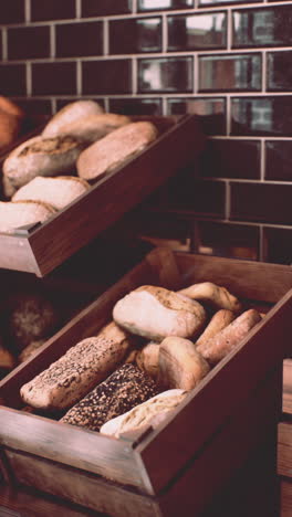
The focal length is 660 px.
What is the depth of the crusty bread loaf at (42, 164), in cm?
168.2
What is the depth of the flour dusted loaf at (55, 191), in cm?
155.1
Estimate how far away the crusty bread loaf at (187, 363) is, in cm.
136.5
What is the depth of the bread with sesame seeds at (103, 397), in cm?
132.1
